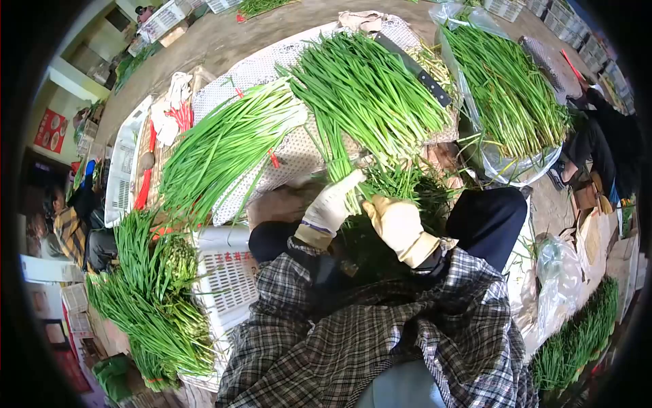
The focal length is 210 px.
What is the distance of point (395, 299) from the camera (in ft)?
1.169

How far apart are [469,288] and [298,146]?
16.92 inches

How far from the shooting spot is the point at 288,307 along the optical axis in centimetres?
31.6

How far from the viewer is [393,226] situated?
1.099 feet

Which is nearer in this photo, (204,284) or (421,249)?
(421,249)

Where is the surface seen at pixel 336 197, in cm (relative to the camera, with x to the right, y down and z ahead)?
(0.2, -1.6, 38.3)

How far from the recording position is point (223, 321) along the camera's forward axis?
0.470 metres

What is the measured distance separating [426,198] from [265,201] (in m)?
0.581

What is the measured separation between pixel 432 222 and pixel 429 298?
371mm

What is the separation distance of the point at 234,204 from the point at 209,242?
0.622 ft

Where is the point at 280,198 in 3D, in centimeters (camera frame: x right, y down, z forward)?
(-21.9, -3.0, 80.1)

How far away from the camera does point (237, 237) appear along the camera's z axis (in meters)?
0.713

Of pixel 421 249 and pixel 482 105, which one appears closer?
pixel 421 249

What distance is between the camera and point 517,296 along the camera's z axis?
0.632 metres

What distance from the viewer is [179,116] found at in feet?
1.595

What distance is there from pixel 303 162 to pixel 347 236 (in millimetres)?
288

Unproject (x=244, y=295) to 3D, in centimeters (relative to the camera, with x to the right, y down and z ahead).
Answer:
(-30.2, 29.4, 60.0)

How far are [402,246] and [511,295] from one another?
0.849 m

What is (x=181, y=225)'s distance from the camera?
456 mm

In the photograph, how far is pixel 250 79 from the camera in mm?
503
